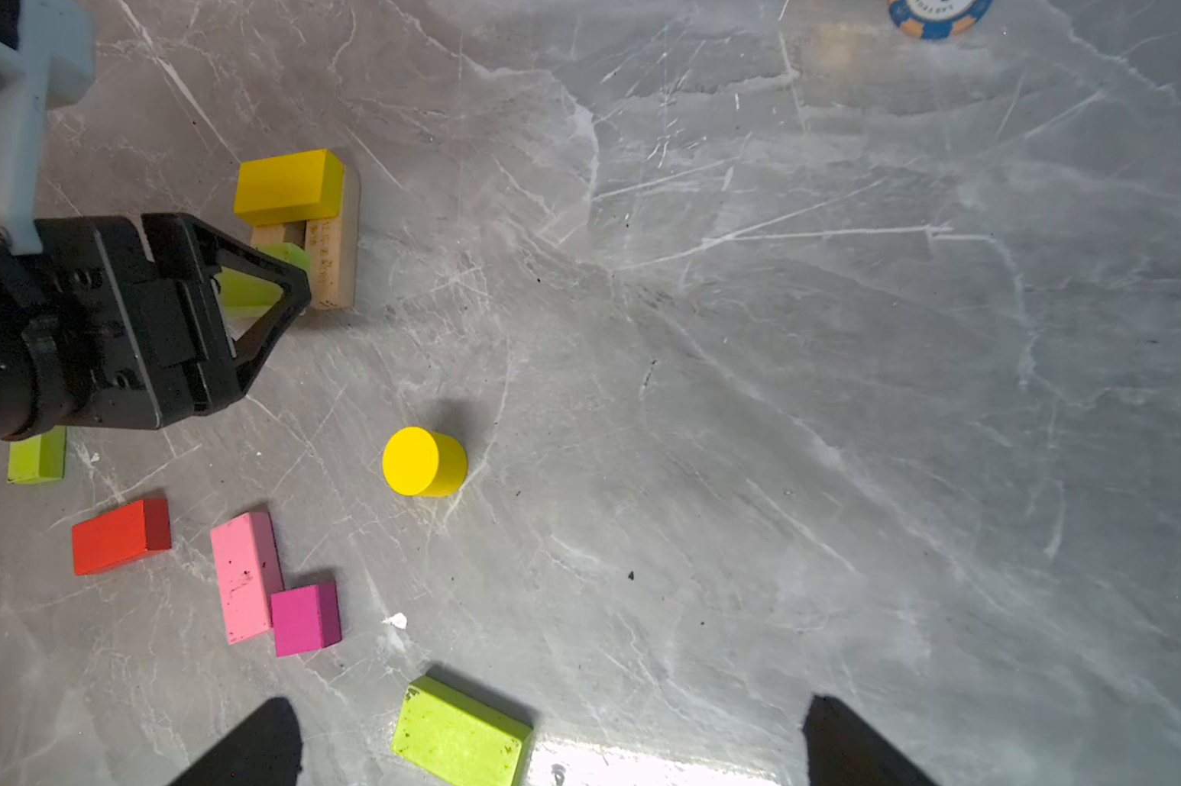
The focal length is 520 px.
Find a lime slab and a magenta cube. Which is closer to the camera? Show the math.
Lime slab: at (461, 741), depth ≈ 23.0 cm
Magenta cube: at (305, 619), depth ≈ 26.2 cm
Depths: 23.0 < 26.2
Closer to the camera: lime slab
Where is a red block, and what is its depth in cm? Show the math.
Pixel: (118, 537)
Endpoints: (73, 552), (169, 519)
Size in the image = √((169 − 73)² + (552 − 519)²) = 102 px
Actual size ≈ 6.4 cm
Depth = focal length × actual size ÷ size in the image = 520 × 6.4 ÷ 102 = 32.6 cm
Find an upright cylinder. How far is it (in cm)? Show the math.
Pixel: (424, 461)
Endpoints: (382, 461), (468, 463)
Size in the image = √((468 − 382)² + (463 − 461)²) = 86 px
Actual size ≈ 4.1 cm
Depth = focal length × actual size ÷ size in the image = 520 × 4.1 ÷ 86 = 24.8 cm
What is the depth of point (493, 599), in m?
0.251
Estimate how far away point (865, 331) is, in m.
0.218
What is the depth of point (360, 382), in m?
0.289
